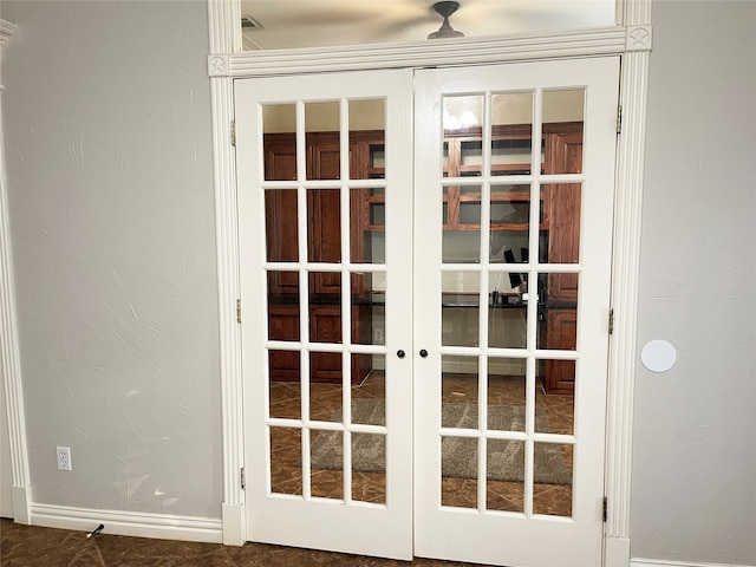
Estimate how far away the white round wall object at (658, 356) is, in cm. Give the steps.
Endpoints: (640, 356), (677, 356)
Physical span ≈ 14.1 cm
Apparent span = 677 - 640 = 37 px
Focal length ≈ 550 px
Depth = focal length * physical span / apparent span = 550 * 14.1 / 37 = 209.6 cm
